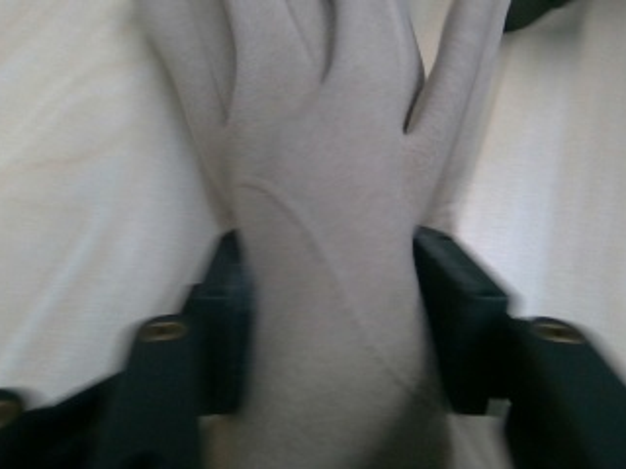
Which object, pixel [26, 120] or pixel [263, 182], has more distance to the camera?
Pixel [26, 120]
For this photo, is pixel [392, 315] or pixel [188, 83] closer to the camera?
Pixel [392, 315]
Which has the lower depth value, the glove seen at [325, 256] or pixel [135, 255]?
The glove seen at [325, 256]
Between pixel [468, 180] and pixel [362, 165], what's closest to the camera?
Pixel [362, 165]
